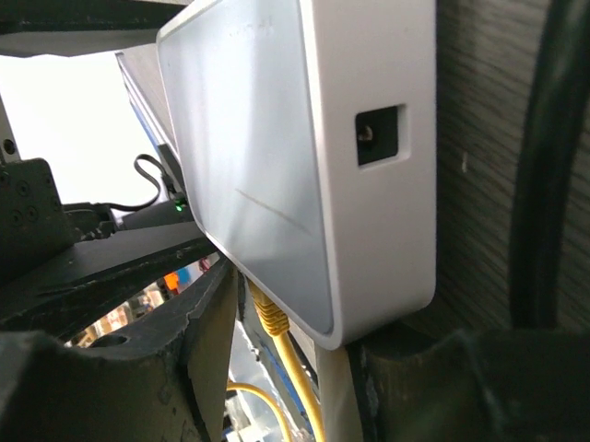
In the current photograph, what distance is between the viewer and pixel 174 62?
0.118 meters

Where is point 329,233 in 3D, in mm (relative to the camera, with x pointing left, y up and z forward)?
(-6, -2, 69)

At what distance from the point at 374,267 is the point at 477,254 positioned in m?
0.024

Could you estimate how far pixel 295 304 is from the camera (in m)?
0.088

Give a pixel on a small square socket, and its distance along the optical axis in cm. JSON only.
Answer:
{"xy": [379, 136], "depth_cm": 7.0}

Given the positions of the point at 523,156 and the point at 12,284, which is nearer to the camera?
the point at 523,156

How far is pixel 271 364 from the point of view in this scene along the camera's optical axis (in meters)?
0.316

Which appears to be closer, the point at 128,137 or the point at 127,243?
the point at 127,243

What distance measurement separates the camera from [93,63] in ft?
1.747

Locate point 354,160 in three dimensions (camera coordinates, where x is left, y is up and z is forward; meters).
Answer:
(-0.010, 0.010, 0.066)

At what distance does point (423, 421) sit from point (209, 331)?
0.064 m

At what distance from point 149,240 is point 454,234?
11.2 cm

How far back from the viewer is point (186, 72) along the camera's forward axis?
0.110 metres

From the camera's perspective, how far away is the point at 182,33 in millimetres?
106

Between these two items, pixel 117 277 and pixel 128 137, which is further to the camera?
pixel 128 137

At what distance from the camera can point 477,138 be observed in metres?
0.073

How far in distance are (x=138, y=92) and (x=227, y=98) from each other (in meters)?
0.428

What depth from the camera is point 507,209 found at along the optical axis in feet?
0.238
